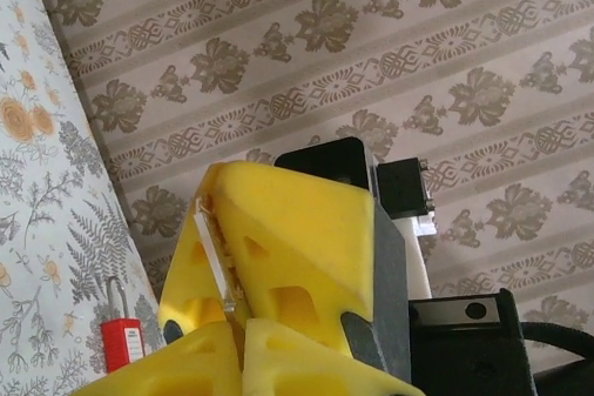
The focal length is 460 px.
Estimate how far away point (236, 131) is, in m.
0.557
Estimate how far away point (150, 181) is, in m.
0.577
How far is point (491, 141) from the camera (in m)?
0.522
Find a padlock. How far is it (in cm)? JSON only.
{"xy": [121, 335], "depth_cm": 39.5}
